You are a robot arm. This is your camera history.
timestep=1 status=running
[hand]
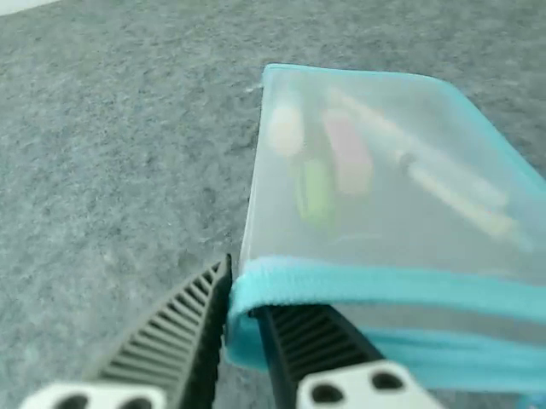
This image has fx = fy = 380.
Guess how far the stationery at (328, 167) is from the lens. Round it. 0.23 metres
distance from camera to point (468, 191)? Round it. 0.22 metres
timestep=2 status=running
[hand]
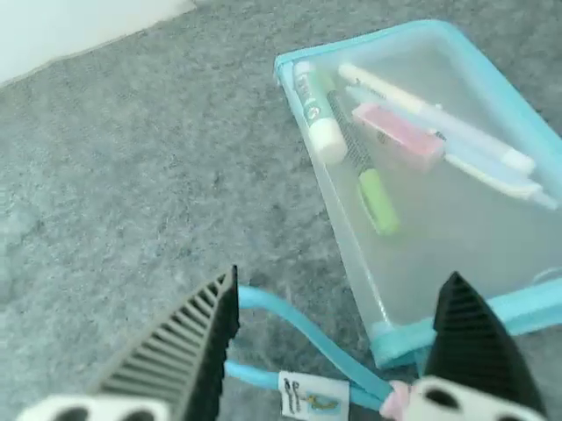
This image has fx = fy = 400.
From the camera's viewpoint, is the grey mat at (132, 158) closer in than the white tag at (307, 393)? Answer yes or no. No
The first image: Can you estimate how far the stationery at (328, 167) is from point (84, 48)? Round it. 0.24 metres
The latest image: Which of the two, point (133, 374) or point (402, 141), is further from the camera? Point (402, 141)
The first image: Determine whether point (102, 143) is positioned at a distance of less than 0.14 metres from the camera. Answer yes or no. No
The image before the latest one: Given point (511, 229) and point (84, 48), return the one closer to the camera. Point (511, 229)
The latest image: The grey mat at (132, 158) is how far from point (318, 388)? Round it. 0.21 metres
